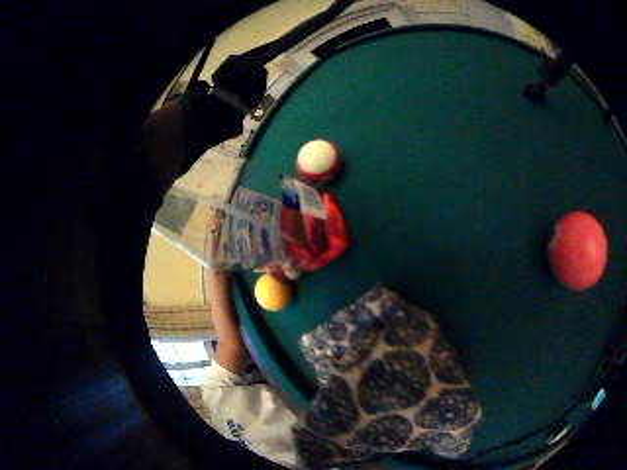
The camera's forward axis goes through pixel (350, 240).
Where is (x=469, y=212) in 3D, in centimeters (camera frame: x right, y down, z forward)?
(10.4, -2.5, 10.6)

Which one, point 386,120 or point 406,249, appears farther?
point 386,120

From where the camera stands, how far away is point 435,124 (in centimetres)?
13.0

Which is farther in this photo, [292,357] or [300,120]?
[300,120]

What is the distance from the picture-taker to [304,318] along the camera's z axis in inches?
7.74

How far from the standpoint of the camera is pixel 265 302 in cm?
17.2

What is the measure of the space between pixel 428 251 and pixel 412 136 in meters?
0.14

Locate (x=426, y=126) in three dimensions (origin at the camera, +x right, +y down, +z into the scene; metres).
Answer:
(0.091, -0.139, 0.137)

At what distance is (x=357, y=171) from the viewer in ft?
0.60

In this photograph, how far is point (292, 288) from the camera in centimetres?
22.0

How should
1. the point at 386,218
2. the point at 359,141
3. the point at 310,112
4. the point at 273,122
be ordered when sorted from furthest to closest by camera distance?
the point at 273,122
the point at 310,112
the point at 359,141
the point at 386,218

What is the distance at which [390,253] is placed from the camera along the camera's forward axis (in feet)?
0.47

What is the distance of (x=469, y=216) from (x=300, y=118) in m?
0.50

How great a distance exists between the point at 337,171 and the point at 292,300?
0.20 m

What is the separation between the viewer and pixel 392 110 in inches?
6.62

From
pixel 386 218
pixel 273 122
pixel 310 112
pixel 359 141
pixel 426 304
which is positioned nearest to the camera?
pixel 426 304

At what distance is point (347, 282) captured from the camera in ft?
0.54

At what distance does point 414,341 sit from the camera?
0.07 metres

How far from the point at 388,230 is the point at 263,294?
0.18 metres

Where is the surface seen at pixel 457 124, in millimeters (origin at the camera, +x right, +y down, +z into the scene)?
(123, -134, 114)

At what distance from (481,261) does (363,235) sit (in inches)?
4.65

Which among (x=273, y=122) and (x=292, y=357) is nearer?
(x=292, y=357)

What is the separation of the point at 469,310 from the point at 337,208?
17.4cm
